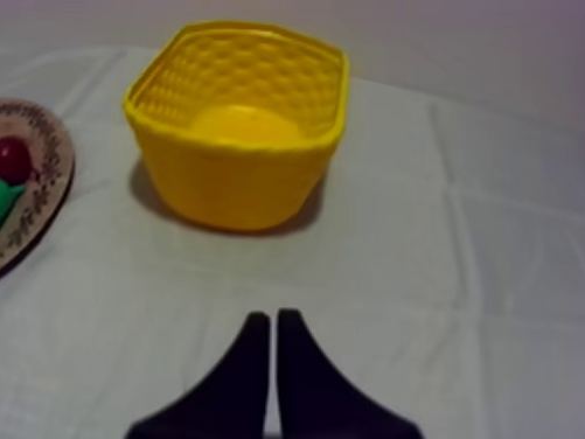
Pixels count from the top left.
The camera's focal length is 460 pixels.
Prompt: Range to the spot at (x=116, y=329)? (Unit: cm)
Response: It's about 31.5 cm away.

Prompt: What's the camera depth reading for the basket seen at (x=236, y=187)? (Unit: cm)
Response: 34.7 cm, roughly.

Prompt: Is the spot at (x=440, y=237) out past 21 cm from the camera? Answer yes or no.
Response: Yes

Prompt: What is the depth value of the spot at (x=489, y=53)? (Unit: cm)
Response: Close to 60.2 cm.

Prompt: How much further away from here is the spot at (x=447, y=339) than the spot at (x=49, y=326)? (Unit: cm)
Response: Roughly 5.4 cm.

Prompt: Compute the depth of the spot at (x=124, y=253) in camera coordinates. (Unit: cm)
Response: 36.4 cm or so.

Prompt: I'm checking: the spot at (x=530, y=124) further than 50 cm from the camera? Answer yes or no.
Response: Yes

